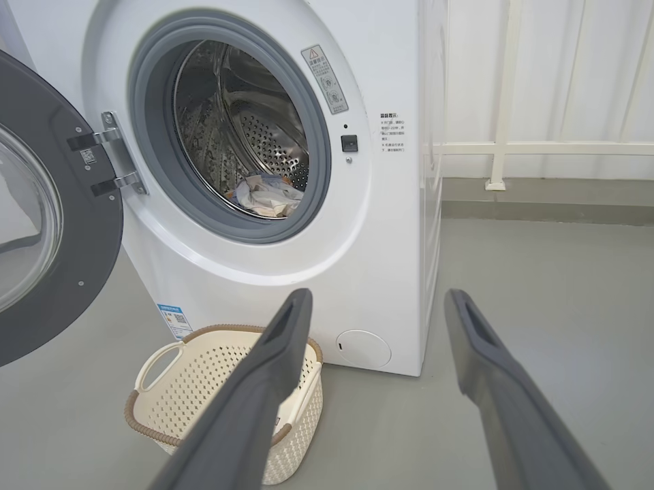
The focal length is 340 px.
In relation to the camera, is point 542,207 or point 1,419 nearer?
point 1,419

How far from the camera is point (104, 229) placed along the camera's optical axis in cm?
56.4

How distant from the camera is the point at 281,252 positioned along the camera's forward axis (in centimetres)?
57.2

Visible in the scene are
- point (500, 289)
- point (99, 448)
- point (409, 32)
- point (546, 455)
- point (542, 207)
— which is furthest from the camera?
point (542, 207)

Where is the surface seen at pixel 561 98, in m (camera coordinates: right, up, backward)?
(0.746, 0.472, -0.977)

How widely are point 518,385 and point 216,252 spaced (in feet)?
1.992

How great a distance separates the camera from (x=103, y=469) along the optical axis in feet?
1.896

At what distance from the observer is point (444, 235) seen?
1.070 metres

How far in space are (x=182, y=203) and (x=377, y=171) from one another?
352 millimetres

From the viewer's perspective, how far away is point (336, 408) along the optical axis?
59.2 cm

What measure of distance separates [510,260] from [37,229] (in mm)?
1006

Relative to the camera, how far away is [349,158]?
43.8 centimetres

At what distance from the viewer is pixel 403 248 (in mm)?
462

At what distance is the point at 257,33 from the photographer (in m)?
0.400

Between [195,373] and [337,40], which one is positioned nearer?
[337,40]

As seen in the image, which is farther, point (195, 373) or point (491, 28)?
point (491, 28)

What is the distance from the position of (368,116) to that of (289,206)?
286mm

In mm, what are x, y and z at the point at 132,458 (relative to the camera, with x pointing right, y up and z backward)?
(-326, -359, -588)

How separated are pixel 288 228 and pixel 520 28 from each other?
3.187 ft

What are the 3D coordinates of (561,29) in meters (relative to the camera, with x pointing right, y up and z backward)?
(0.686, 0.638, -0.888)

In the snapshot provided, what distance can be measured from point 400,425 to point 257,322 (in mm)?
317

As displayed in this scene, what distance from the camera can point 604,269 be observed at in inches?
31.29

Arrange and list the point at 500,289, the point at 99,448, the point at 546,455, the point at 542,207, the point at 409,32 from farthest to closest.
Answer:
the point at 542,207, the point at 500,289, the point at 99,448, the point at 409,32, the point at 546,455
